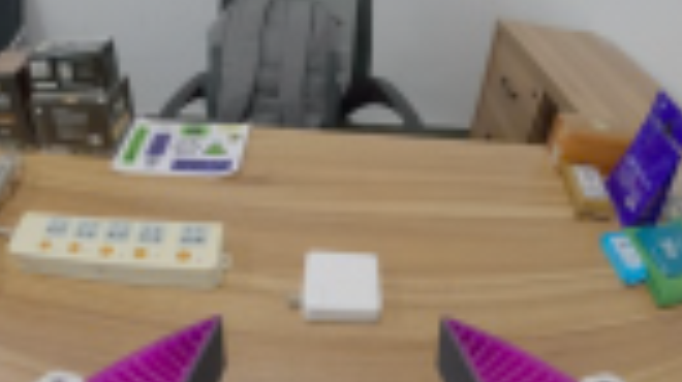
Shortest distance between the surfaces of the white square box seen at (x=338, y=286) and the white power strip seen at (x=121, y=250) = 8.2 cm
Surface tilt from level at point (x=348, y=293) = 2 degrees
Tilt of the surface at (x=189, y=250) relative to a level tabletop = 2 degrees
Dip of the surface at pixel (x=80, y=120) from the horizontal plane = 87 degrees
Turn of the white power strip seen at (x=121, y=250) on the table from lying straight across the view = 5 degrees
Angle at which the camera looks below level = 40 degrees
